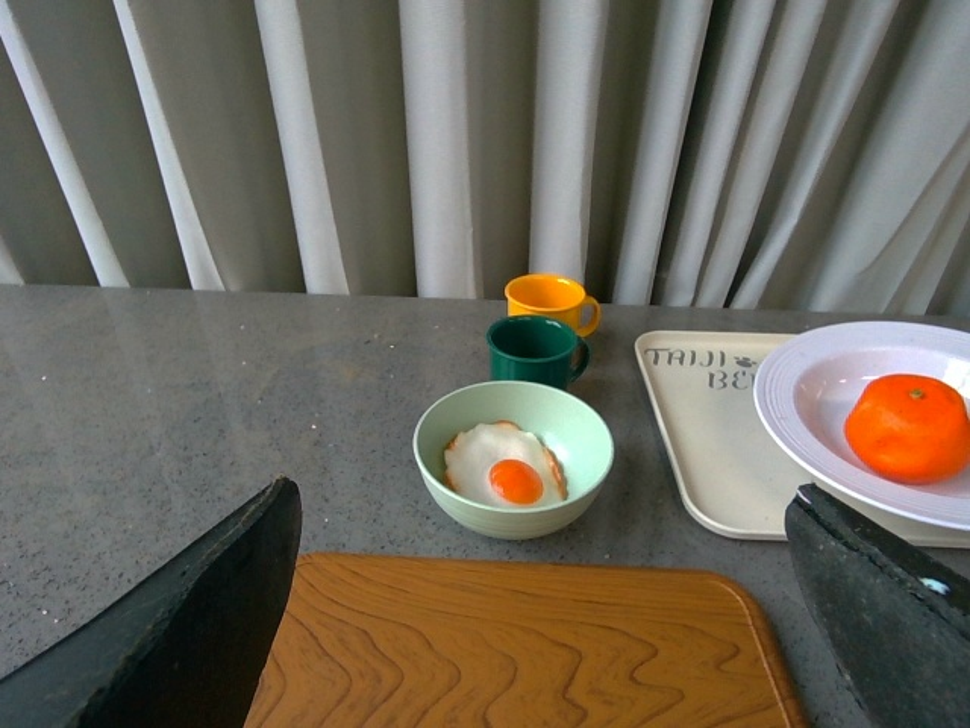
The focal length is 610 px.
**Question:** How far would the fingers have to move in a straight line to touch the wooden board at (516, 645)? I need it in inches. Round it.
**Answer:** 10 in

**Question:** How much do the fingers need to go left or right to get in line with the plate at (804, 411)? I need it in inches. Round it.
**Answer:** 10 in right

**Question:** From the tips of the fingers, how far forward along the approach axis is the plate at (804, 411)? I need it in inches. Round it.
**Answer:** 13 in

